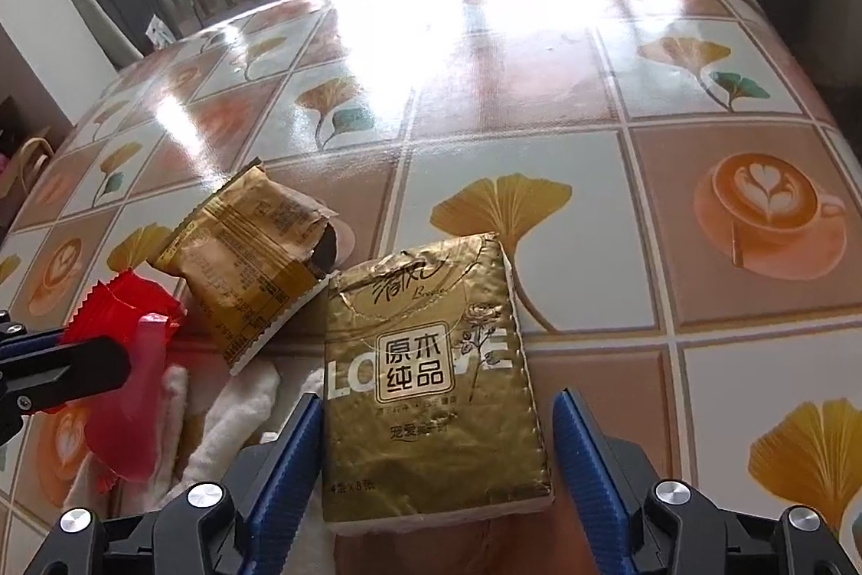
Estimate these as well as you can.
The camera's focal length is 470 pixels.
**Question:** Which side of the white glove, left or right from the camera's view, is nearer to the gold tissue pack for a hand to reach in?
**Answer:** right

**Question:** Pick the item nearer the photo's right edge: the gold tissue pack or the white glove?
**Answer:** the gold tissue pack

